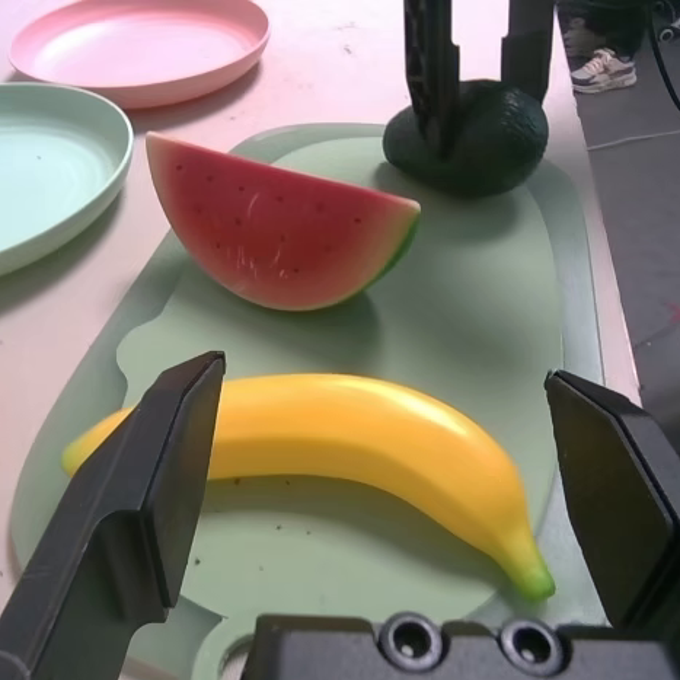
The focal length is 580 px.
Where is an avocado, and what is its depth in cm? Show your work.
Location: (498, 149)
Edges: (406, 173), (542, 109)
Apparent size = √((542 - 406)² + (173 - 109)²) = 150 px
Real size ≈ 7.8 cm
Distance = focal length · real size / apparent size = 580 · 7.8 / 150 = 30.2 cm
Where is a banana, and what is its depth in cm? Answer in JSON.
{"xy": [374, 433], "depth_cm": 18.8}
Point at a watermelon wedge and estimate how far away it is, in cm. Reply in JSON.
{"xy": [294, 240], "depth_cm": 22.9}
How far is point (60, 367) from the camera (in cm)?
25.5
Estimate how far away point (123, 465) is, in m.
0.09
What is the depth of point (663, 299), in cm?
135.2
